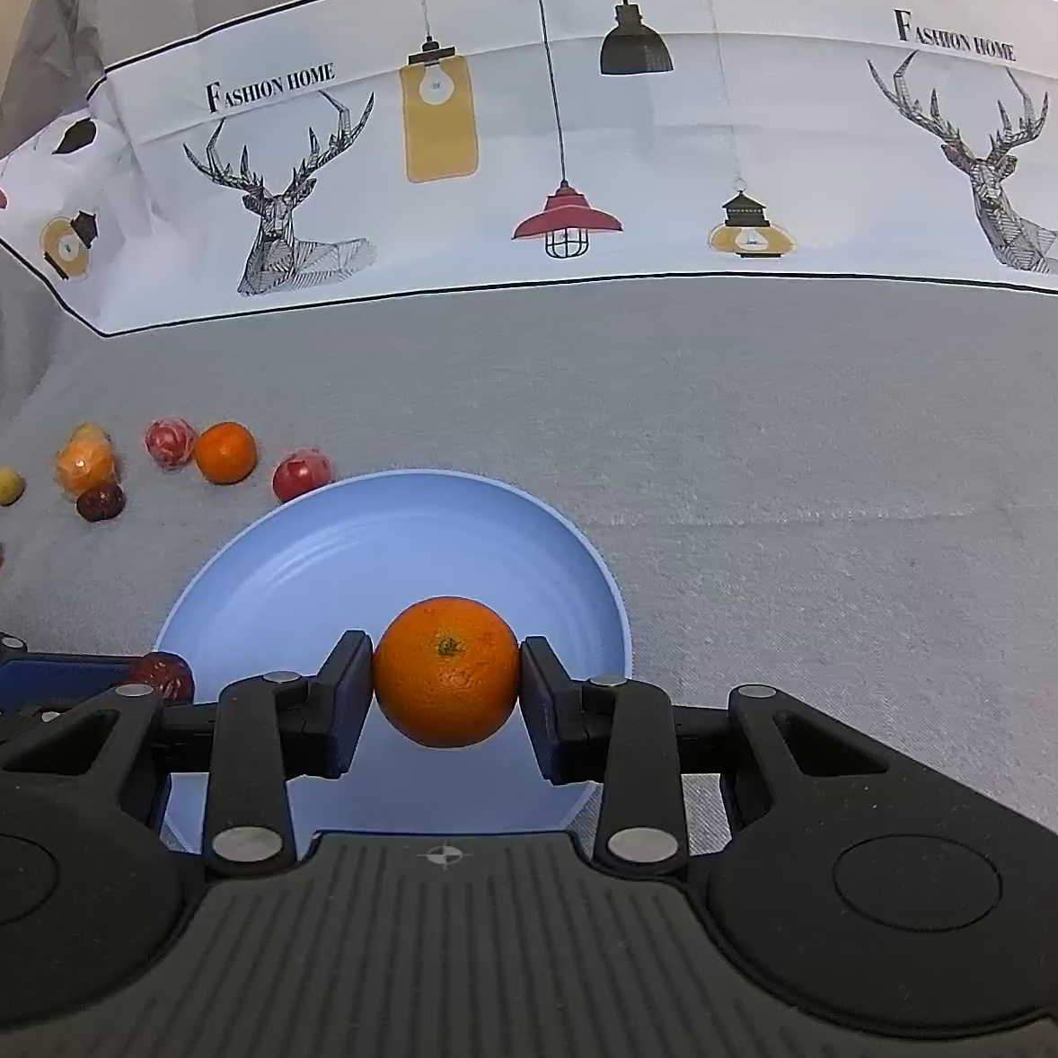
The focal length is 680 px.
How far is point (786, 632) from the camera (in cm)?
24.4
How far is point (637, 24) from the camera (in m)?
0.424
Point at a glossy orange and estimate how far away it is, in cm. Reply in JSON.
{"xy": [446, 670], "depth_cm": 12.9}
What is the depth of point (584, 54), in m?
0.446
